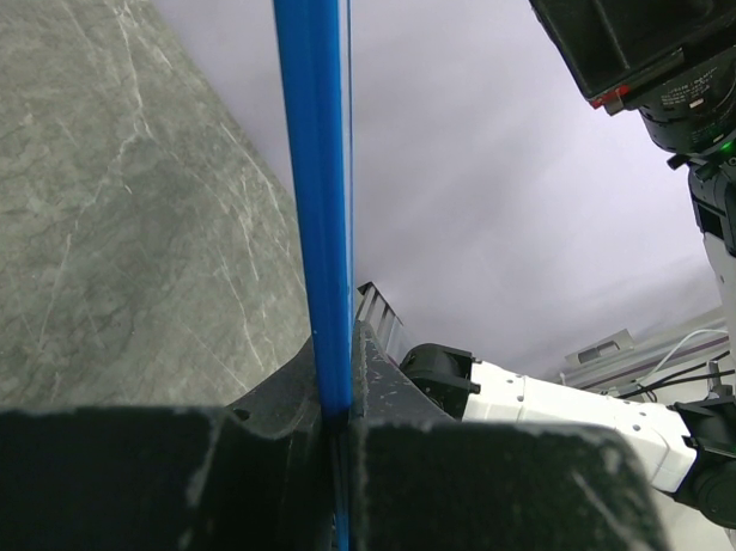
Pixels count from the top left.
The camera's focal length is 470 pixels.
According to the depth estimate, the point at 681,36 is twenty-three centimetres from the camera.
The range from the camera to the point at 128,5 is fifty-four centimetres.
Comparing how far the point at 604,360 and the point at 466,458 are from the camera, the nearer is the point at 466,458.
